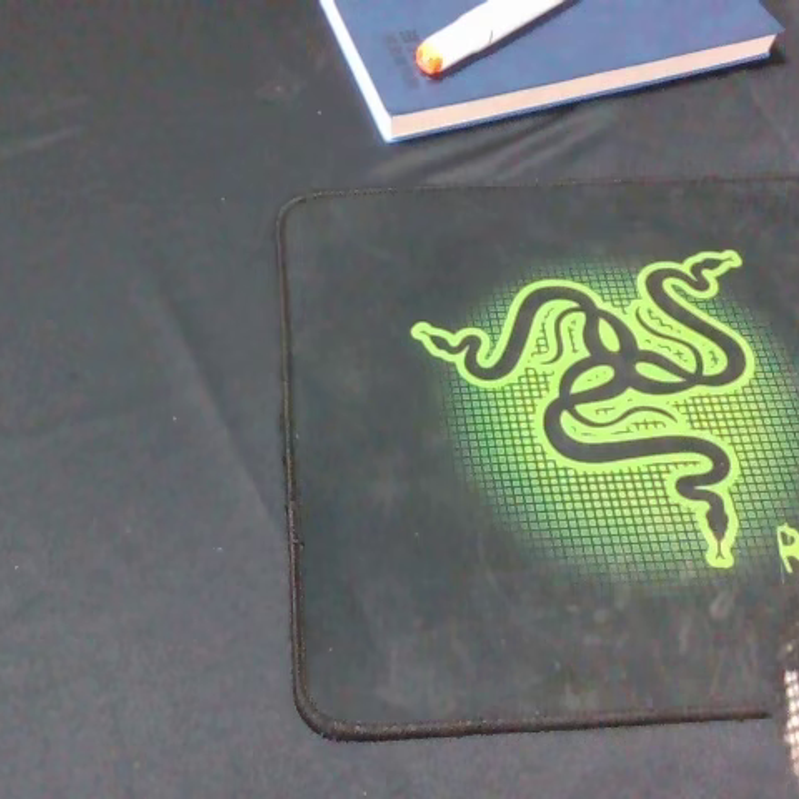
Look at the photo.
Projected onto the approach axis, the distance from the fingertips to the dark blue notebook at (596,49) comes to 42.4 cm.
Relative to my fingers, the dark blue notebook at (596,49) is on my right.
